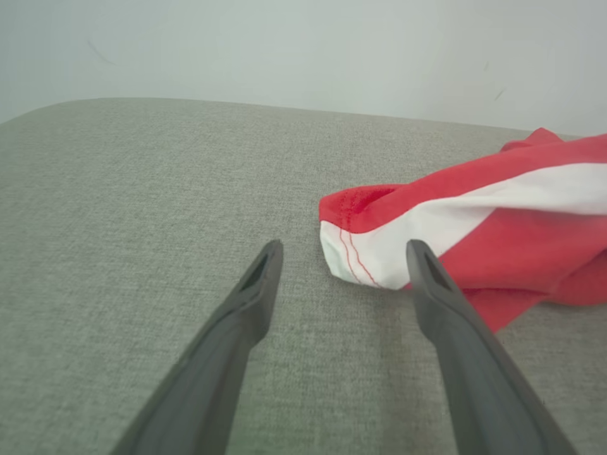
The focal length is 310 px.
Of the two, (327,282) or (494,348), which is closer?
(494,348)

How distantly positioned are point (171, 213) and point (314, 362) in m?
0.12

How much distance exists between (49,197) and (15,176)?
0.05 meters

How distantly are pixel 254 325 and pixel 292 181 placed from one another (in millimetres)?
132

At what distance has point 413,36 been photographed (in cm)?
41.8

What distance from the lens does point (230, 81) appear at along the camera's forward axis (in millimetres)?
480

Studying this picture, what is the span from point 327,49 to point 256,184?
13.18 inches

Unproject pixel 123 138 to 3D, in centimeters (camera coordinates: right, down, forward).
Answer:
(-14.3, -7.1, 26.2)

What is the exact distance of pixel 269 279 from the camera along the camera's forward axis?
0.09 meters

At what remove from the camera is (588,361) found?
0.11 metres

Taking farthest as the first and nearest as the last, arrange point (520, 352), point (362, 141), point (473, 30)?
1. point (473, 30)
2. point (362, 141)
3. point (520, 352)

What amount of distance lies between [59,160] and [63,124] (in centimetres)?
7.5

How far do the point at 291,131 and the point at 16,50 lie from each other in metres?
0.49

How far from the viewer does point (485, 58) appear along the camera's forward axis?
41.9cm

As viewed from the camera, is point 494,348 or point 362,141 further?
point 362,141

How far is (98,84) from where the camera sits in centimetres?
50.2

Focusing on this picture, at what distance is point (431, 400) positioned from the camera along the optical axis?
0.10m

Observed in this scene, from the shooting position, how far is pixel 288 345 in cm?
12.2

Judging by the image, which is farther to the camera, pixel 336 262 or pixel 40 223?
pixel 40 223

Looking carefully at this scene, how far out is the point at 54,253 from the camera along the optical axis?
6.44 inches

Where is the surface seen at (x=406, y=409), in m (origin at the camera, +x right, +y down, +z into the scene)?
(0.037, 0.065, 0.103)

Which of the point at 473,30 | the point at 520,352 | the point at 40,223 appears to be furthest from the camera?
the point at 473,30

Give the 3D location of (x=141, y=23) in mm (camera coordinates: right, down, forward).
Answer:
(-220, -281, 447)
